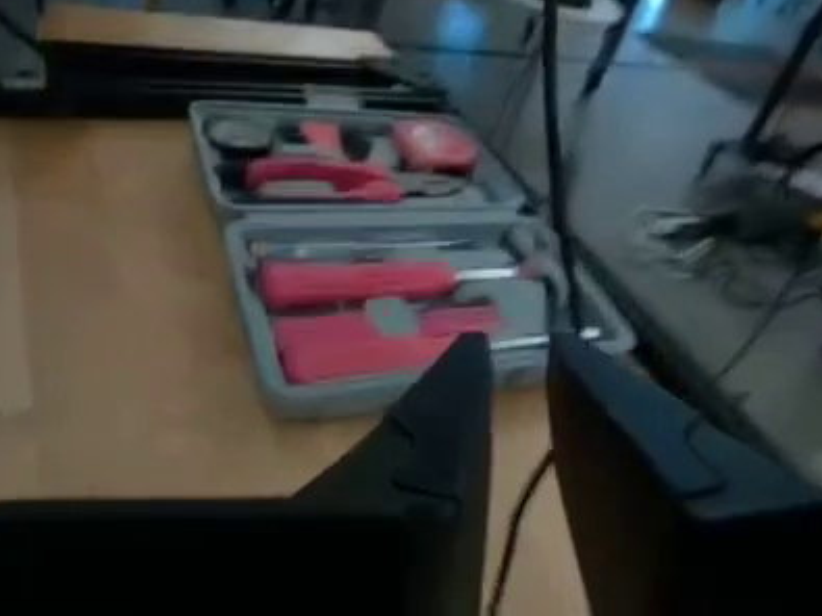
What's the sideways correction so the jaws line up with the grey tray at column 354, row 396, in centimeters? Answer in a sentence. The TCP must translate sideways to align with the grey tray at column 354, row 396, by 5.4 centimeters left.
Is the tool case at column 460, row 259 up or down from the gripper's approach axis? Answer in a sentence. For pointing at the tool case at column 460, row 259, the required vertical shift in the gripper's own frame is down.
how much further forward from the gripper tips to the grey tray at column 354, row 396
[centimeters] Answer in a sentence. Ignoring sideways offset, the grey tray at column 354, row 396 is ahead of the fingertips along the gripper's axis by 15.5 centimeters.
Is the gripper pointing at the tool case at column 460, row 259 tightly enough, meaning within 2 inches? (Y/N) N.
